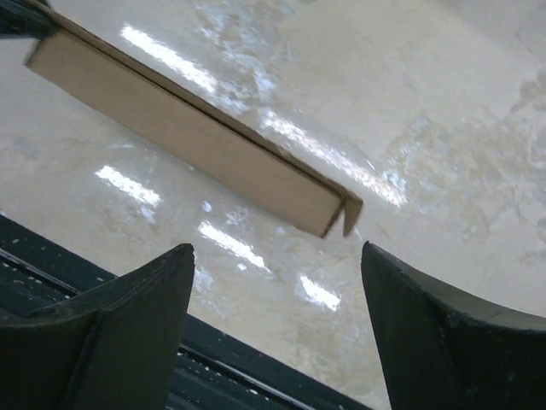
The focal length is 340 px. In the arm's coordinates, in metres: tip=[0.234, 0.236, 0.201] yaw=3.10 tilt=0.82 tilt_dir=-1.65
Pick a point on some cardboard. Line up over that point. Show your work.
Cardboard: at (88, 67)
Where the gripper would land: (271, 216)
Gap right in the image: about -0.105 m
Gap up in the image: about 0.096 m
Image right, in the arm's axes = (cos(yaw), sin(yaw)) = (cos(3.10), sin(3.10)) = (-0.999, 0.042)
Image up, in the arm's axes = (-sin(yaw), cos(yaw)) = (-0.042, -0.999)
Move = gap right * image right + gap up * image up = -0.105 * (-0.999, 0.042) + 0.096 * (-0.042, -0.999) = (0.101, -0.100) m
Goal = tip + move = (0.234, 0.236) + (0.101, -0.100) = (0.335, 0.136) m
Length of the move = sqrt(0.101^2 + (-0.100)^2) = 0.142 m
Lined up before the move (within 0.02 m)? 0.142 >= 0.02, so no
